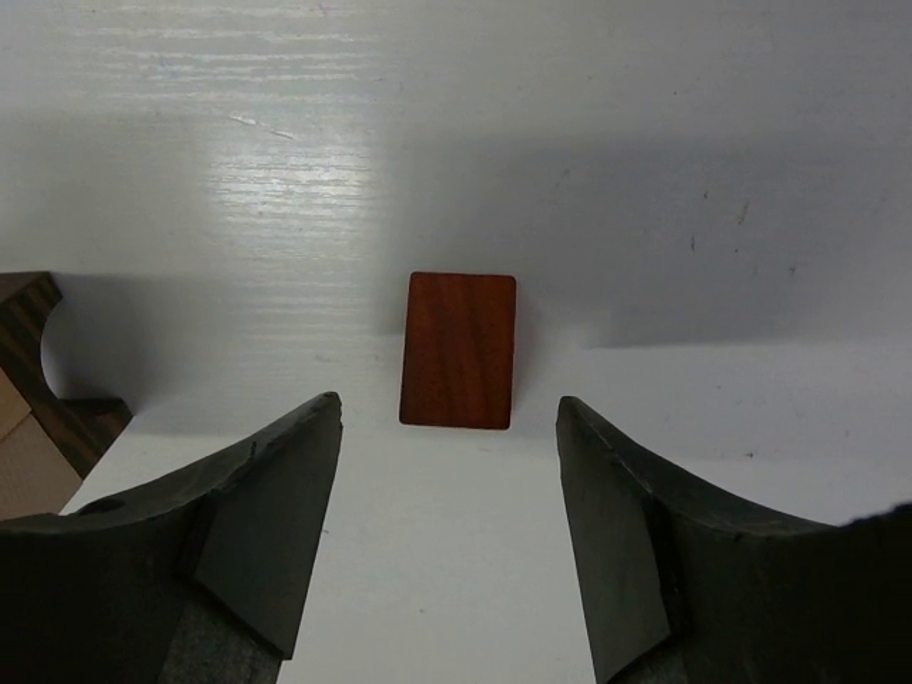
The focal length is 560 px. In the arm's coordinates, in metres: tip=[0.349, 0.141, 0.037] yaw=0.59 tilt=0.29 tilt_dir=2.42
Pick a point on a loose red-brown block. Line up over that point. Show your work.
Loose red-brown block: pixel (458, 349)
Going straight down, the gripper lands at: (447, 408)
Error right in the image: about 0.002 m
Error up in the image: about 0.016 m
Image right, in the arm's axes = (cos(yaw), sin(yaw)) = (cos(0.59), sin(0.59)) = (0.831, 0.556)
Image up, in the arm's axes = (-sin(yaw), cos(yaw)) = (-0.556, 0.831)
Move = error right * image right + error up * image up = 0.002 * (0.831, 0.556) + 0.016 * (-0.556, 0.831) = (-0.007, 0.014) m
Goal = tip + move = (0.349, 0.141) + (-0.007, 0.014) = (0.342, 0.155) m
Length of the move = sqrt((-0.007)^2 + 0.014^2) = 0.016 m
Lined up already (within 0.02 m)? 0.016 < 0.02, so yes
